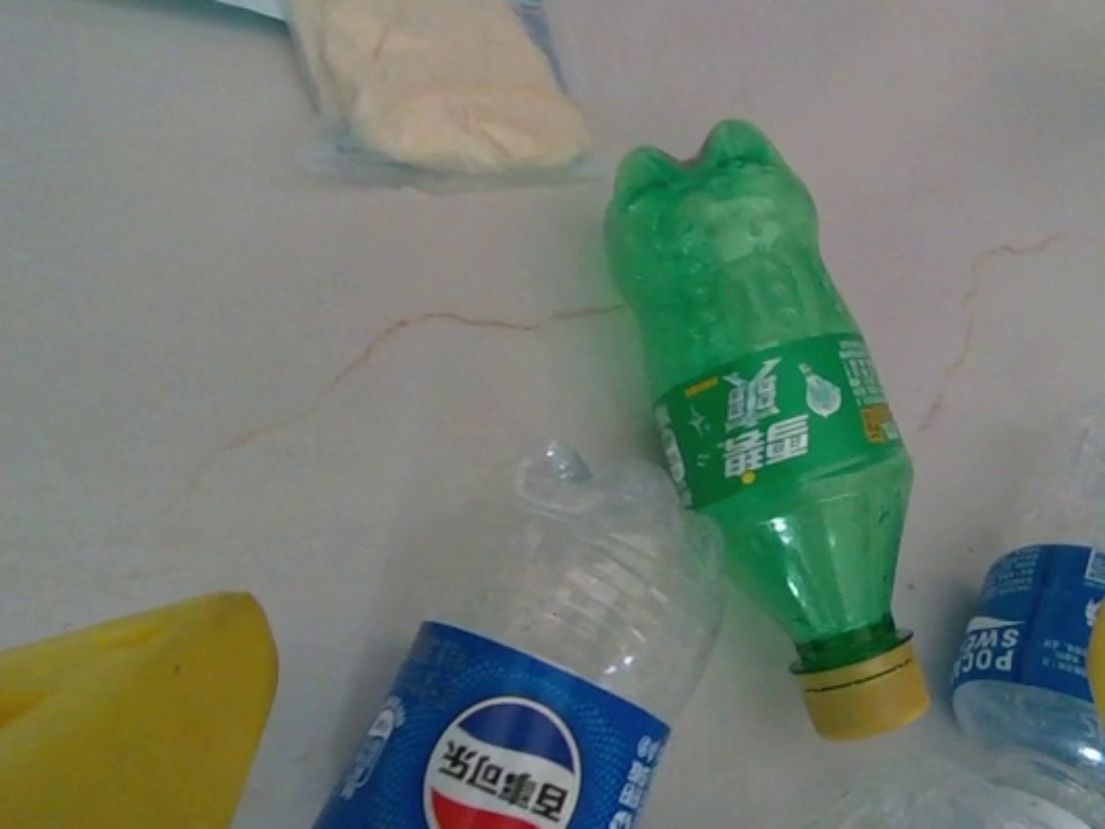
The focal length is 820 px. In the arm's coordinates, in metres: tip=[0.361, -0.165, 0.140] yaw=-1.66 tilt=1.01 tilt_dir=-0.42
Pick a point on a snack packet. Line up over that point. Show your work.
Snack packet: pixel (437, 59)
Going straight down, the gripper lands at: (510, 676)
Offset right in the image ≈ -0.027 m
Offset up in the image ≈ 0.170 m
Image right, in the arm's axes = (cos(yaw), sin(yaw)) = (cos(-1.66), sin(-1.66)) = (-0.089, -0.996)
Image up, in the arm's axes = (-sin(yaw), cos(yaw)) = (0.996, -0.089)
Move = offset right × image right + offset up × image up = -0.027 × (-0.089, -0.996) + 0.170 × (0.996, -0.089) = (0.172, 0.012) m
New position = tip + move = (0.361, -0.165) + (0.172, 0.012) = (0.533, -0.153) m
Distance to move = √(0.172² + 0.012²) = 0.172 m
Lined up before the move (within 0.02 m)? 0.172 ≥ 0.02, so no
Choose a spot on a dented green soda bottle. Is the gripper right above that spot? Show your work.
Dented green soda bottle: pixel (761, 437)
Going straight down, the gripper lands at: (510, 676)
Offset right in the image ≈ 0.056 m
Offset up in the image ≈ 0.054 m
Image right, in the arm's axes = (cos(yaw), sin(yaw)) = (cos(-1.66), sin(-1.66)) = (-0.089, -0.996)
Image up, in the arm's axes = (-sin(yaw), cos(yaw)) = (0.996, -0.089)
Move = offset right × image right + offset up × image up = 0.056 × (-0.089, -0.996) + 0.054 × (0.996, -0.089) = (0.049, -0.061) m
New position = tip + move = (0.361, -0.165) + (0.049, -0.061) = (0.410, -0.226) m
Distance to move = √(0.049² + (-0.061)²) = 0.078 m
Lined up (within 0.02 m)? 0.078 ≥ 0.02, so no
